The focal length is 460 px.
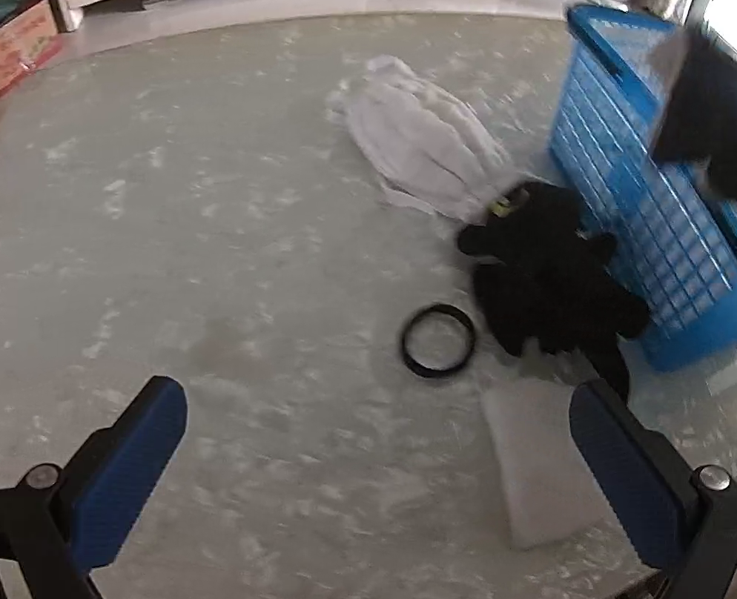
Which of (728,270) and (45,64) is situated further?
(45,64)

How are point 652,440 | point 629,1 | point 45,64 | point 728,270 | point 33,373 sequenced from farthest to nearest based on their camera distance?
point 629,1
point 45,64
point 33,373
point 728,270
point 652,440

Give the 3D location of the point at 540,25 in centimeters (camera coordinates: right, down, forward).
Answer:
(21.7, -33.6, 46.2)

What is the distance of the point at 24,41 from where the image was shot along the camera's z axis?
2.989ft

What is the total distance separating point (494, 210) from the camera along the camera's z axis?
0.261 metres

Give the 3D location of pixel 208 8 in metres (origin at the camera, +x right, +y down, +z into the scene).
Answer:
(-0.517, -0.907, 1.161)

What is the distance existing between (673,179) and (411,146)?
177 millimetres

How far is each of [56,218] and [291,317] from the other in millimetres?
204

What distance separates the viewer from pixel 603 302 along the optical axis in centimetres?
22.7

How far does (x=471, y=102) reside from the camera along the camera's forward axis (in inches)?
14.46

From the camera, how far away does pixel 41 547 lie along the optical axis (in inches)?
1.91

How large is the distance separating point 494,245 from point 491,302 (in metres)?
0.034

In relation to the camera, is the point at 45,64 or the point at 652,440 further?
the point at 45,64

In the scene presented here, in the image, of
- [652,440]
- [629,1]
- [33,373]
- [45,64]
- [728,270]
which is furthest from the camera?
[629,1]

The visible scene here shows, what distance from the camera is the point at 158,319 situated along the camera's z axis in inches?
9.98

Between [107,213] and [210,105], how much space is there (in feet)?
0.429

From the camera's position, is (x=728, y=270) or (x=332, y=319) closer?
(x=728, y=270)

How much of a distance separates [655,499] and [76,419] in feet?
0.888

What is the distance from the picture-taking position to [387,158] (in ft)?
1.023

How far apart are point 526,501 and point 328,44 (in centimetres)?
42.4

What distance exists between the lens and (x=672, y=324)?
0.229m

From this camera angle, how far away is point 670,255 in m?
0.219

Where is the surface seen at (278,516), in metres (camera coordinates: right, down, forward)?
(-0.045, 0.111, 0.209)
